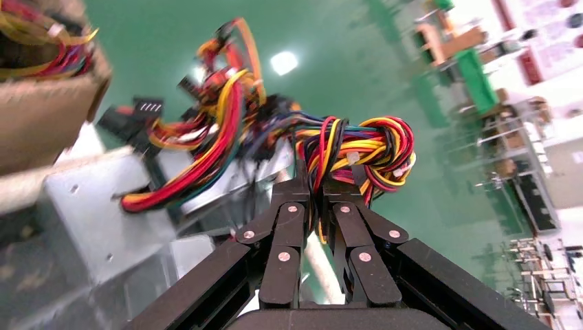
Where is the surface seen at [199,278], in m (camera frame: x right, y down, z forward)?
(-0.026, 0.030, 0.081)

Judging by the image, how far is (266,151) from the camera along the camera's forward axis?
292mm

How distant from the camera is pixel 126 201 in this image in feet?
0.72

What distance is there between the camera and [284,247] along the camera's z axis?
92 millimetres

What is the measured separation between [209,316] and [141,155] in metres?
0.20

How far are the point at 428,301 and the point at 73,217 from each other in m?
0.22

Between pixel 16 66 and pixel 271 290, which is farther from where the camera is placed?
pixel 16 66

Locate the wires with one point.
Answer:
(364,148)

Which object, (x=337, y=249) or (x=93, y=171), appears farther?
(x=93, y=171)

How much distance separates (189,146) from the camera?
250mm

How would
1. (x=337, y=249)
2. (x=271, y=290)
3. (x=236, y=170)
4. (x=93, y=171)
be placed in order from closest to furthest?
(x=271, y=290), (x=337, y=249), (x=93, y=171), (x=236, y=170)

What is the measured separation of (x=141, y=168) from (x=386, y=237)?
207 mm

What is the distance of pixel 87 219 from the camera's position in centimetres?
20.3

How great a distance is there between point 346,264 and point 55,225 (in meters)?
0.21

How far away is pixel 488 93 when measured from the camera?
386.6 cm

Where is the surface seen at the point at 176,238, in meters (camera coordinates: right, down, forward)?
(-0.095, 0.058, 0.242)

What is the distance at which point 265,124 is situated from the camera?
26.2 centimetres

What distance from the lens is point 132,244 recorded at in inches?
8.62
